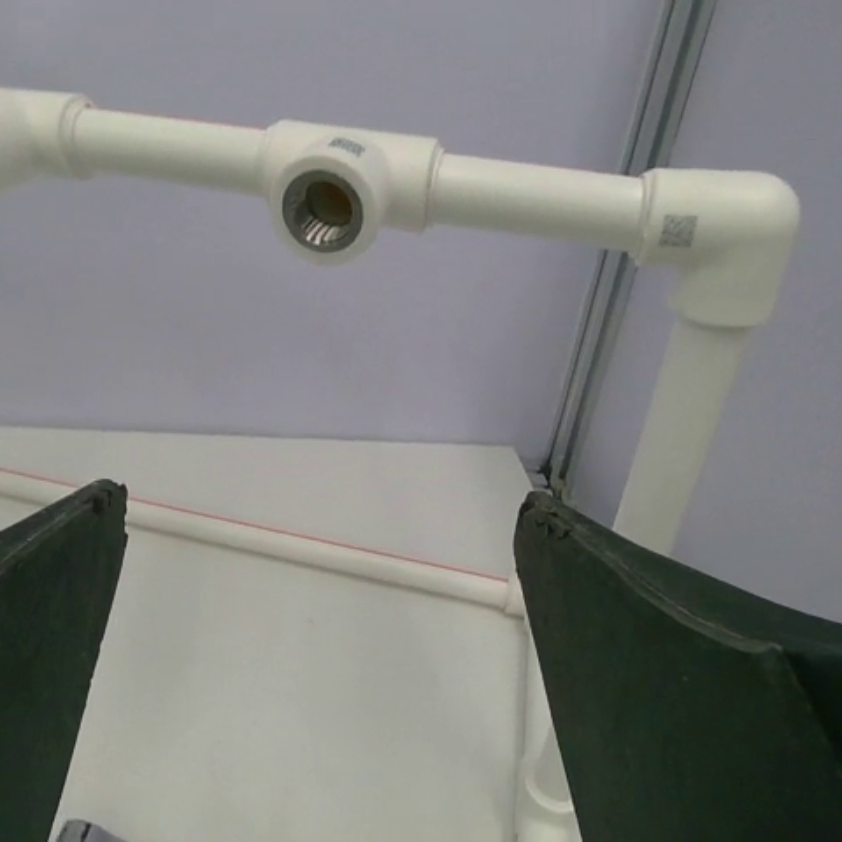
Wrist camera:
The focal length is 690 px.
| the QR label seen at column 679, row 228 lateral side | right |
| gripper advance to level with the QR label seen at column 679, row 228 | 109 mm |
